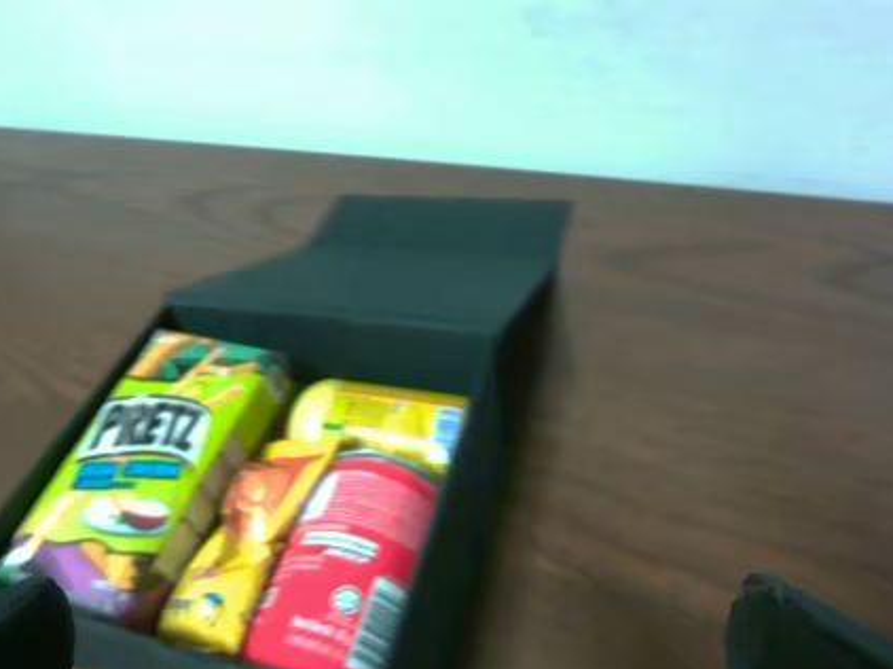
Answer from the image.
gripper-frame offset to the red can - left: 25 millimeters; down: 114 millimeters; forward: 115 millimeters
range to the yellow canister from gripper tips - 231 millimeters
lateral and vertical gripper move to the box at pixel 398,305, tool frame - right: 3 millimeters; down: 47 millimeters
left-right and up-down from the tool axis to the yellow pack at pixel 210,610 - left: 70 millimeters; down: 121 millimeters
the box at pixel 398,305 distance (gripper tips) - 286 millimeters
